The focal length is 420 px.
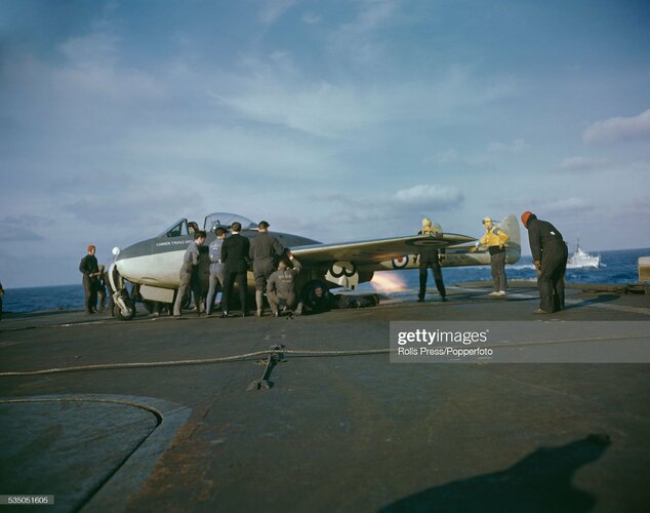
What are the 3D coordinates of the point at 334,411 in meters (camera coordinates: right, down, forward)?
(0.06, 1.03, 2.76)

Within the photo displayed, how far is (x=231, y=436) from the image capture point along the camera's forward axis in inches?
93.2

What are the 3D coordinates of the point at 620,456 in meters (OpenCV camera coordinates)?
(1.36, 0.91, 1.90)

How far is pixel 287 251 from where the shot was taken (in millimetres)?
9648

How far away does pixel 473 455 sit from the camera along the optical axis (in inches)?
79.3

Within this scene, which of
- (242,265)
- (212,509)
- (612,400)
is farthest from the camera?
(242,265)

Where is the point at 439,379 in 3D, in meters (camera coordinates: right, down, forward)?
(0.97, 1.04, 3.52)

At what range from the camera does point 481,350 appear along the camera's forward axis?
179 inches

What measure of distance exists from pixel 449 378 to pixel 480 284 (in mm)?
17098

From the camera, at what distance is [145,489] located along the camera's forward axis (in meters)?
1.78

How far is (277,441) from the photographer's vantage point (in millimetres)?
2283

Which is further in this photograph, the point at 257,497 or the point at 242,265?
the point at 242,265

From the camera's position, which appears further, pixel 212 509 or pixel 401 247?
pixel 401 247

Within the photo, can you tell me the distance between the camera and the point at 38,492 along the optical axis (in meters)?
1.81

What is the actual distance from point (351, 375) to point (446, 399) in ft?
3.38

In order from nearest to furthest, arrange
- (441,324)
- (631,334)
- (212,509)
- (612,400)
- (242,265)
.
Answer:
(212,509) → (612,400) → (631,334) → (441,324) → (242,265)

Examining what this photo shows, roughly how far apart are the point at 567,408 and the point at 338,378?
175cm

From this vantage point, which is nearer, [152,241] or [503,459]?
[503,459]

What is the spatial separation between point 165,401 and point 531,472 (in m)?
2.48

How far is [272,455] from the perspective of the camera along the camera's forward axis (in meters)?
2.11

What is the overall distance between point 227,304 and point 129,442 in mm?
7200

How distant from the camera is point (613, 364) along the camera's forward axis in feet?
12.0

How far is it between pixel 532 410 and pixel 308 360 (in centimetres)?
234
